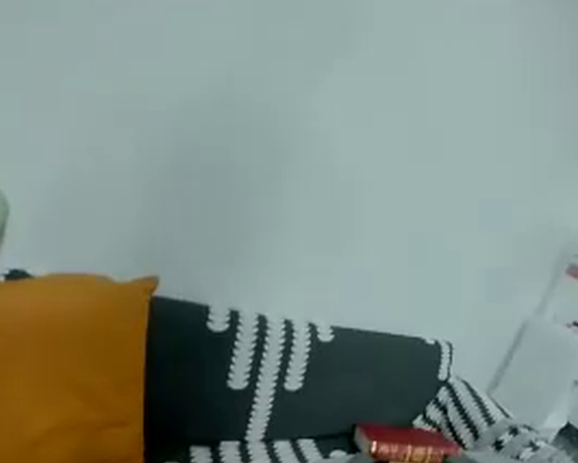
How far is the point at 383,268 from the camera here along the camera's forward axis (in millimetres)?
862

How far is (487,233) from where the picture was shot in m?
0.940

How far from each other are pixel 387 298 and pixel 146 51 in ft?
2.646

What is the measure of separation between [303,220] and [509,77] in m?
0.776

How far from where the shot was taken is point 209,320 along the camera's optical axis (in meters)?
0.725

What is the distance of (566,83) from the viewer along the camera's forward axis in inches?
35.54

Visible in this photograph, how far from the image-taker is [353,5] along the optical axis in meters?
0.703

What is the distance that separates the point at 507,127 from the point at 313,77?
0.633 meters

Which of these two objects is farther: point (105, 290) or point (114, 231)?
point (114, 231)

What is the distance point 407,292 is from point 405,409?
381 millimetres

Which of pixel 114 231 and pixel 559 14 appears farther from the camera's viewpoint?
pixel 559 14

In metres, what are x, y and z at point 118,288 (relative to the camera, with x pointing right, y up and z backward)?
(-0.299, -0.087, -0.581)

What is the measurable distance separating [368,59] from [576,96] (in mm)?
911

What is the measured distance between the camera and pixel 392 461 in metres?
0.646

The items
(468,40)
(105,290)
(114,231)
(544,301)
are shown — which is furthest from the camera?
(544,301)

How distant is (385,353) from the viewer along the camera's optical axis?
0.861 m

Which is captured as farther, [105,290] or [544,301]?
[544,301]

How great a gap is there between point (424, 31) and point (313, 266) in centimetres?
66.3

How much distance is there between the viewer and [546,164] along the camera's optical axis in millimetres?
954

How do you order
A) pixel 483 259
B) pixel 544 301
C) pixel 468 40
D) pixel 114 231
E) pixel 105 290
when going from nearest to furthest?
pixel 105 290 < pixel 114 231 < pixel 468 40 < pixel 483 259 < pixel 544 301

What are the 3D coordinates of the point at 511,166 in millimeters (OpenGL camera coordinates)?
(702, 247, -914)

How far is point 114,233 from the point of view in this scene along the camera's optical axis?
0.682 metres

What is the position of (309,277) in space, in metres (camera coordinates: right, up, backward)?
(0.048, -0.110, -0.811)
